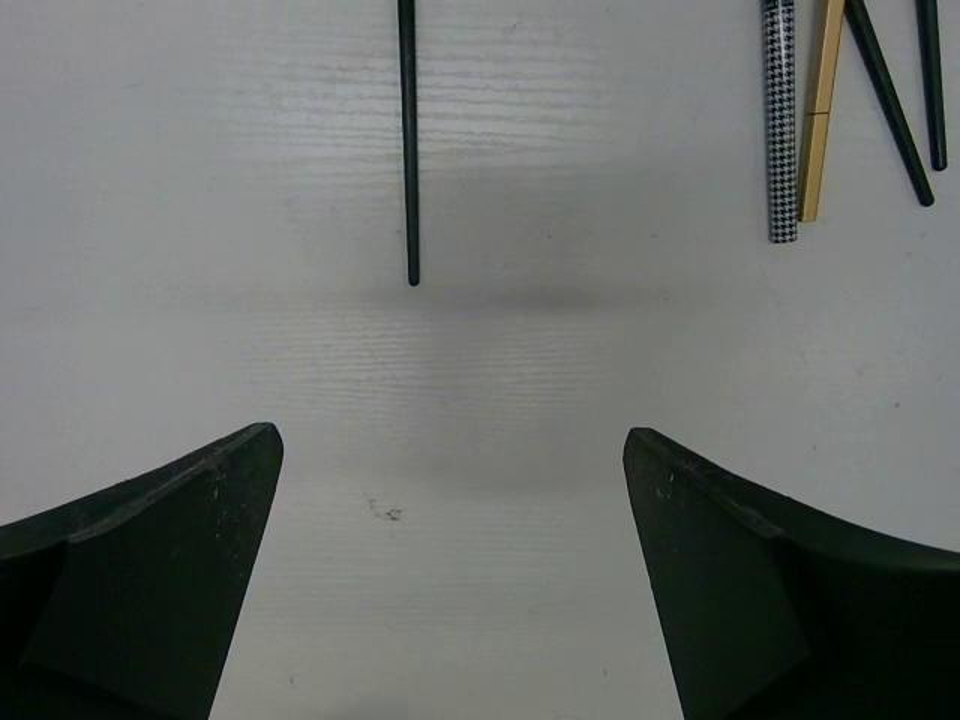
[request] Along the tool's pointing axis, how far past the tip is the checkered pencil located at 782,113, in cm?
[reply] Still 12.8 centimetres.
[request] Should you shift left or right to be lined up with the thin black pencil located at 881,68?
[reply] Right.
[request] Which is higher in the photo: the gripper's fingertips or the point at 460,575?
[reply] The gripper's fingertips are higher in the photo.
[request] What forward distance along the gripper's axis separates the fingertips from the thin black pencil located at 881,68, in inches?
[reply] 5.5 inches along the approach axis.
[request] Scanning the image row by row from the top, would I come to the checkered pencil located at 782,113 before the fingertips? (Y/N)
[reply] Y.
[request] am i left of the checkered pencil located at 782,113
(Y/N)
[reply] Y
